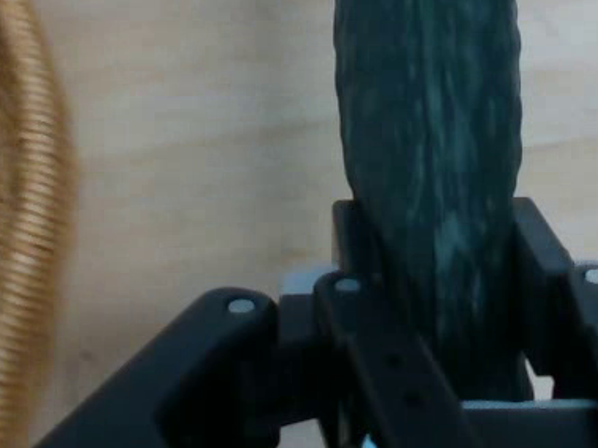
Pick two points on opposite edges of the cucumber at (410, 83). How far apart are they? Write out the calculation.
True size ≈ 3.4 cm
Opposite edges: (337, 87), (518, 78)
Size in the image = √((518 - 337)² + (87 - 78)²) = 181 px
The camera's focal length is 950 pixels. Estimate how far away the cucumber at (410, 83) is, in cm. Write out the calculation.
Distance from the camera = focal length × true size / size in the image = 950 × 3.4 / 181 = 17.8 cm
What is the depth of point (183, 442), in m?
0.124
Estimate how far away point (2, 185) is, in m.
0.335
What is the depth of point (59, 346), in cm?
32.4
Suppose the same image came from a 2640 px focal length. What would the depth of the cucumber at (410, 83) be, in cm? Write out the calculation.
Distance from the camera = focal length × true size / size in the image = 2640 × 3.4 / 181 = 49.6 cm
